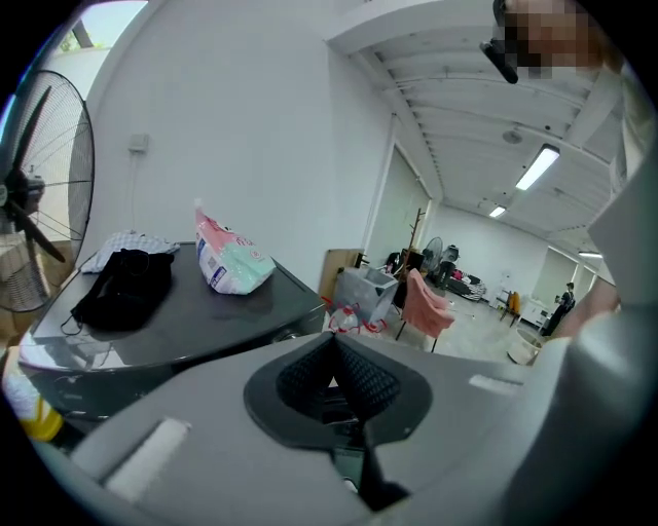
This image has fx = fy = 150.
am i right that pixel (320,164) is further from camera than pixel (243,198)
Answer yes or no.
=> yes
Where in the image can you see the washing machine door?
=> not in this picture
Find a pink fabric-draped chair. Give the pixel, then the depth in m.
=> (424,305), 1.575 m
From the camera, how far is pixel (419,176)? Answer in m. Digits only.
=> 2.786
